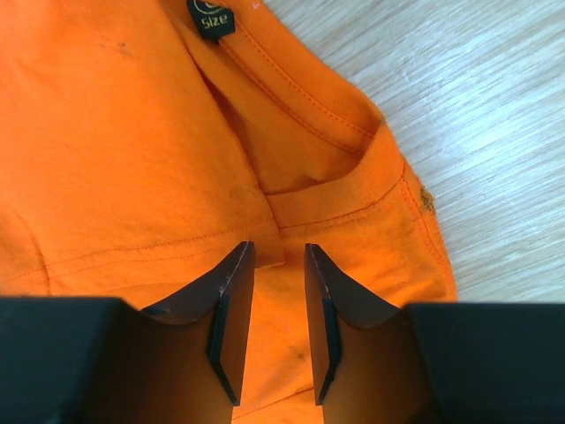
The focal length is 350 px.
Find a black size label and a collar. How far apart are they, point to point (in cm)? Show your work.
Black size label: pixel (210, 18), depth ≈ 12.8 cm
Collar: pixel (319, 177), depth ≈ 14.3 cm
Offset in the image plane ≈ 7.2 cm
Depth offset = 14.3 - 12.8 = 1.5 cm
Distance = √(offset in the image plane² + depth offset²) = √(7.2² + 1.5²) = 7.4 cm
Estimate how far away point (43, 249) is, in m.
0.186
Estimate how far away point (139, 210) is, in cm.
16.5
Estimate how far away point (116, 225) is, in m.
0.170
